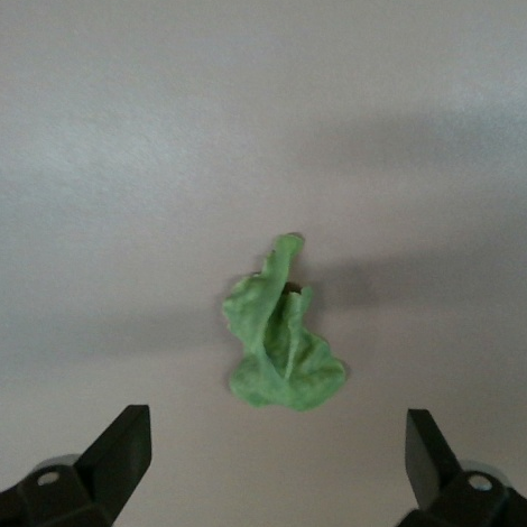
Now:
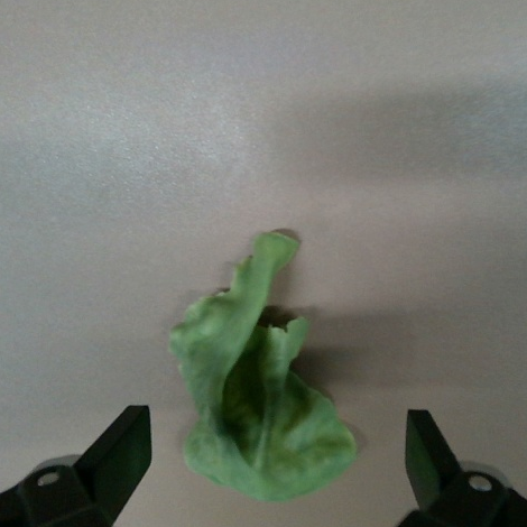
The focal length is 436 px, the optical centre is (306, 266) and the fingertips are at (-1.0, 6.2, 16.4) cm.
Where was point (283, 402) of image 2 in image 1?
[298, 341]
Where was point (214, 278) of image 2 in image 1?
[249, 265]
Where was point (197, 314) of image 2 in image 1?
[242, 288]
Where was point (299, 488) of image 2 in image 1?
[311, 397]
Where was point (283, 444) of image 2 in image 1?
[299, 369]
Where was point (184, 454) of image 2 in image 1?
[231, 385]
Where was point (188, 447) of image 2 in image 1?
[235, 378]
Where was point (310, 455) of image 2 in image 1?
[316, 376]
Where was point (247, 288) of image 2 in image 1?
[274, 270]
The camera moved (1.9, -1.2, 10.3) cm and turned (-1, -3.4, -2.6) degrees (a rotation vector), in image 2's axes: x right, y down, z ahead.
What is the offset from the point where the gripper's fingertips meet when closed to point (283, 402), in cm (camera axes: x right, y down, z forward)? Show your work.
Match in image 1: (298, 341)
Lens distortion: small
Without the rotation = (298, 341) rotated by (1, 3.4, 2.6) degrees = (321, 333)
Shift in y = 333 - 402 = -69 px
Pixels from centre = 333 - 266 = 67 px
Depth = (focal length * move down - pixels from centre * move ahead) / shift = (436 * (-1.2) - 67 * 10.3) / (-69) = (-523.2 - 690.1) / (-69) = -1213.3 / (-69) = 17.6 cm
Right of the camera = (x - centre x) * depth / focal length = (283 - 306) * 17.6 / 436 = -0.9 cm
Down from the camera = (y - centre y) * depth / focal length = (402 - 266) * 17.6 / 436 = 5.5 cm
Offset = (right, down, depth) - fingertips = (-0.9, 5.5, 17.6) - (-1.0, 6.2, 16.4) = (0.1, -0.7, 1.2) cm
Between the fingers? maybe
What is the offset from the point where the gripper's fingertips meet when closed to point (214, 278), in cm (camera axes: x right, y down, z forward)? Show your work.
Match in image 1: (249, 265)
Lens distortion: small
Without the rotation = (249, 265) rotated by (1, 3.4, 2.6) degrees = (275, 255)
Shift in x = 275 - 214 = 61 px
Pixels from centre = 275 - 306 = -31 px
Depth = (focal length * move right - pixels from centre * move ahead) / shift = (436 * 1.9 - (-31) * 10.3) / 61 = (828.4 - (-319.3)) / 61 = 1147.7 / 61 = 18.8 cm
Right of the camera = (x - centre x) * depth / focal length = (214 - 306) * 18.8 / 436 = -4.0 cm
Down from the camera = (y - centre y) * depth / focal length = (278 - 266) * 18.8 / 436 = 0.5 cm
Offset = (right, down, depth) - fingertips = (-4.0, 0.5, 18.8) - (-1.0, 6.2, 16.4) = (-3.0, -5.7, 2.4) cm
Between the fingers? no
